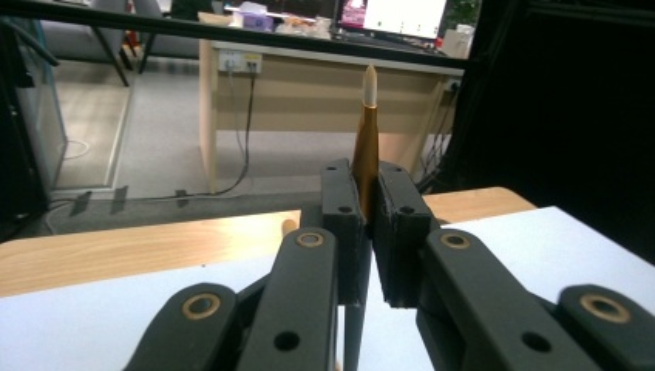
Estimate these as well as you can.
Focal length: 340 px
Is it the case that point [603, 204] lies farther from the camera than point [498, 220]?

yes

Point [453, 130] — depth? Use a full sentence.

The distance from the camera to point [453, 130] is 154.2 cm.

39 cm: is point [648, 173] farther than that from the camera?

yes

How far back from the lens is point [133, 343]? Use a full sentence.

From the lens, point [133, 343] is about 25.9 cm away.

